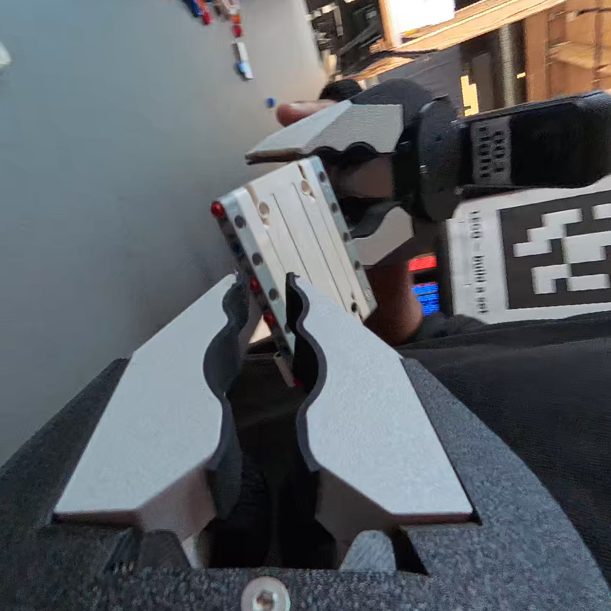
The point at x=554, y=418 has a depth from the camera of 0.261m.
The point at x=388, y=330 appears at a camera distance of 0.412m.
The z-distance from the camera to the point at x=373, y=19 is 3.125m.
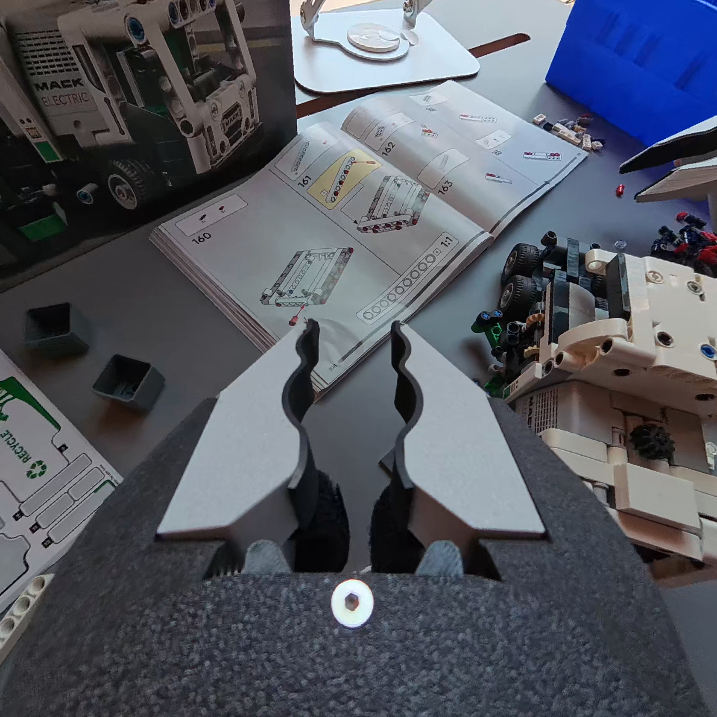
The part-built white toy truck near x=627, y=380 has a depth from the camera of 0.137m.
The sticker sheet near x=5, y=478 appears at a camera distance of 0.172m.
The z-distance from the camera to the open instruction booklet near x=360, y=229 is 0.262m.
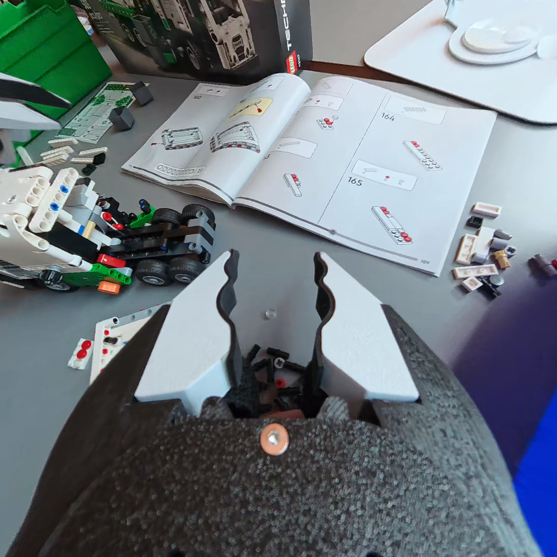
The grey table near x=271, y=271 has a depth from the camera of 0.202m.
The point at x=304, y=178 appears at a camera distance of 0.215m.
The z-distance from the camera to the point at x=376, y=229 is 0.192m.
